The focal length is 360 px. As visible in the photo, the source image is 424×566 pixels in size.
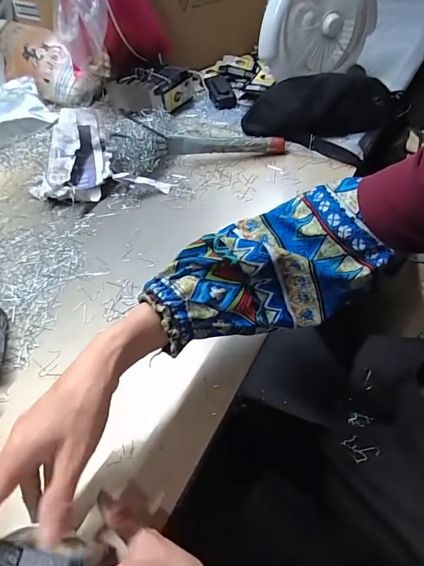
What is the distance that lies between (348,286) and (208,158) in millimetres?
441

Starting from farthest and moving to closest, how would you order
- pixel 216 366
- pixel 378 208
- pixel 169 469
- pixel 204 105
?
pixel 204 105
pixel 216 366
pixel 169 469
pixel 378 208

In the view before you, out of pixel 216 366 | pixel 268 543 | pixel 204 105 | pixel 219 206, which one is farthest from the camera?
pixel 268 543

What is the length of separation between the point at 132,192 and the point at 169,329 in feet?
1.29

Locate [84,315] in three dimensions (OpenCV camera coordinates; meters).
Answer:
(-0.169, 0.043, 0.473)

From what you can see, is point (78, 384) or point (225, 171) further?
point (225, 171)

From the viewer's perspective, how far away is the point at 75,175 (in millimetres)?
621

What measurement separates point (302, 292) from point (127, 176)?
405mm

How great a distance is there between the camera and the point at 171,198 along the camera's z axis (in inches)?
23.89

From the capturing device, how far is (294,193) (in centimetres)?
59.1

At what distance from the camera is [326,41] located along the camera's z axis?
2.465 ft

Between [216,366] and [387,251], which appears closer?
[387,251]

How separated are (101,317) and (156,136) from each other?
1.131 ft

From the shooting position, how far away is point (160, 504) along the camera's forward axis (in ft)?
1.10

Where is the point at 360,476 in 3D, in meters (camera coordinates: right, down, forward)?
(0.210, 0.274, 0.505)

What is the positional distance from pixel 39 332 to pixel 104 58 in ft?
1.86

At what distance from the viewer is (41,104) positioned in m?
0.83

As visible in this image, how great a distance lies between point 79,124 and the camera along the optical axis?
0.62 meters

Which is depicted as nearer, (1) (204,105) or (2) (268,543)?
(1) (204,105)

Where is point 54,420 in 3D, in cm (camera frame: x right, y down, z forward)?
(-11.3, 9.8, 25.5)

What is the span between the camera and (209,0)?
2.584ft

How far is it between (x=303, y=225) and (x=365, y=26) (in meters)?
0.71

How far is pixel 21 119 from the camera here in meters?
0.77
